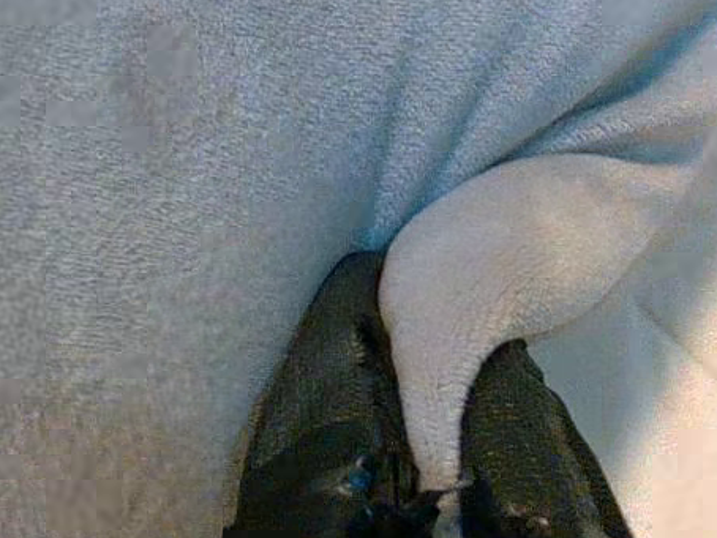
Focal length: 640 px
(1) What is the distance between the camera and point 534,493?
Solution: Close to 6.1 centimeters.
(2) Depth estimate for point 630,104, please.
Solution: 10.8 centimeters.
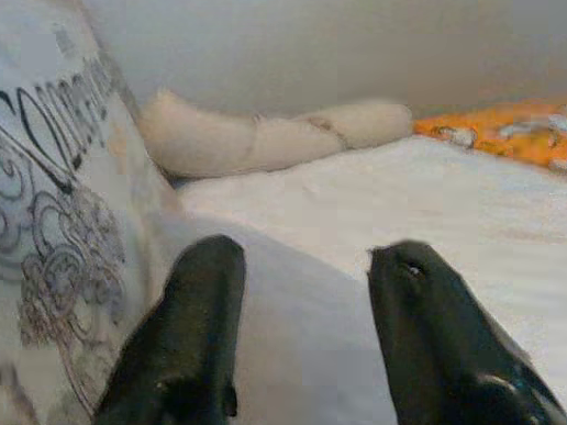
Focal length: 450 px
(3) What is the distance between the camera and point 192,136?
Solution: Close to 94.4 centimeters.
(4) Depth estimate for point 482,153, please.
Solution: 99.7 centimeters.
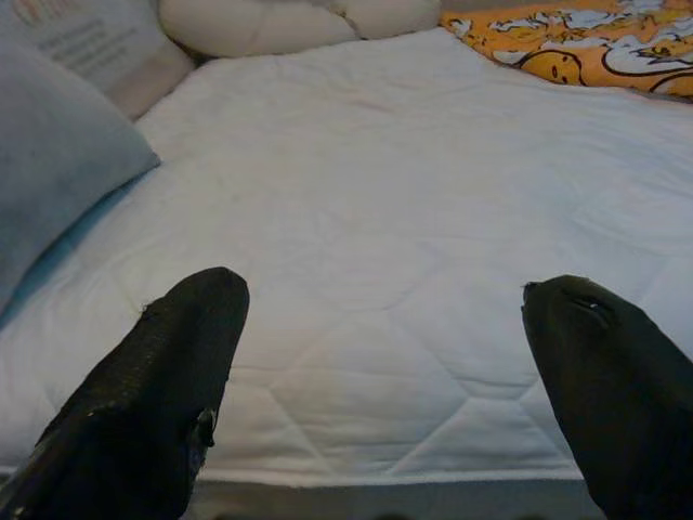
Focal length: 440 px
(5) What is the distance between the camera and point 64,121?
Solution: Close to 50.9 centimeters.
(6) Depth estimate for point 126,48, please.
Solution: 90.5 centimeters.
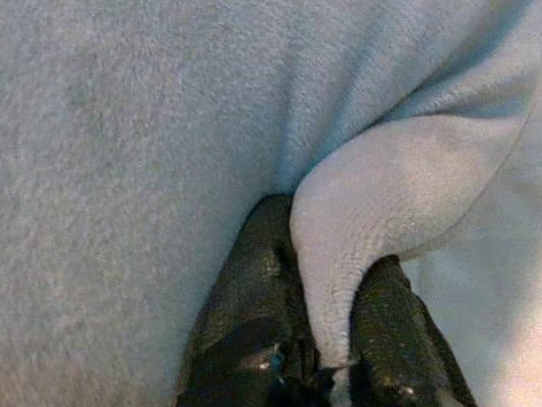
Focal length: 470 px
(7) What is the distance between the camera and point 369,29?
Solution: Close to 8.7 centimeters.
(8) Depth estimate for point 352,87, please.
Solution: 8.9 centimeters.
